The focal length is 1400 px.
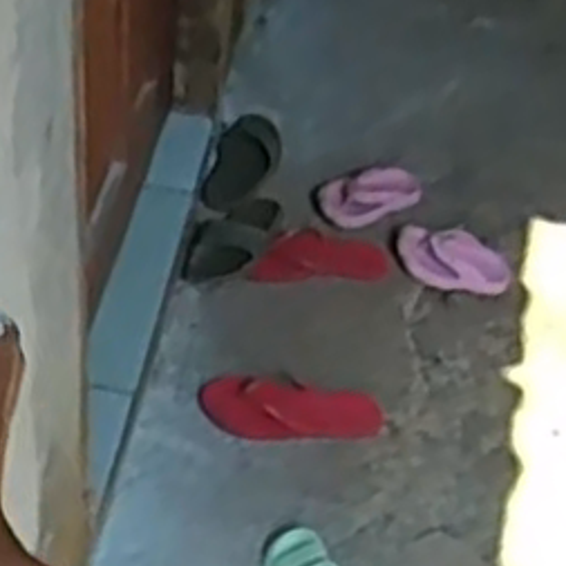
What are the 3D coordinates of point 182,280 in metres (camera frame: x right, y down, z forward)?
(-0.147, -0.004, 2.046)

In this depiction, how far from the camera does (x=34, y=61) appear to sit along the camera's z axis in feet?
3.425

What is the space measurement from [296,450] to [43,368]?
64.2 centimetres

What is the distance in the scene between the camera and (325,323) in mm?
2090

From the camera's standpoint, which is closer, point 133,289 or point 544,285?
point 133,289

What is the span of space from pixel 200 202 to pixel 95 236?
0.826ft

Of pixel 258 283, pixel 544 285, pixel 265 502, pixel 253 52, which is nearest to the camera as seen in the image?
pixel 265 502

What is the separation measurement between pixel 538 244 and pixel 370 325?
394mm

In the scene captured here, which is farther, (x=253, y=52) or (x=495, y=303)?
(x=253, y=52)

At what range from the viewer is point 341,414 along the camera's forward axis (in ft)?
6.499

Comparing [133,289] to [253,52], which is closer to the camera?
[133,289]

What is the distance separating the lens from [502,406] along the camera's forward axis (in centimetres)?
211.2

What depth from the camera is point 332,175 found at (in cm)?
237.0

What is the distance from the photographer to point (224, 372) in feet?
6.596

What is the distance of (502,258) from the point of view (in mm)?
2222

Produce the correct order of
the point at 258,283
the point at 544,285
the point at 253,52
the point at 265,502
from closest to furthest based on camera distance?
the point at 265,502, the point at 258,283, the point at 544,285, the point at 253,52

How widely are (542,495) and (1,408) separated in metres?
1.585

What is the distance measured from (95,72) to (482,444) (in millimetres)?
774

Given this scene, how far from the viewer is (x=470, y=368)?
2.132 metres

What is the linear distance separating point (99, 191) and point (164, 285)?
168 mm

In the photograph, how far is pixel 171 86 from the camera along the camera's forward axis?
2242 mm

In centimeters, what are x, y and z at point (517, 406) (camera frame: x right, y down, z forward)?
(35.2, 18.3, 212.8)

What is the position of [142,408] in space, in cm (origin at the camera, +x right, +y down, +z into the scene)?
(-19.1, 16.8, 191.3)
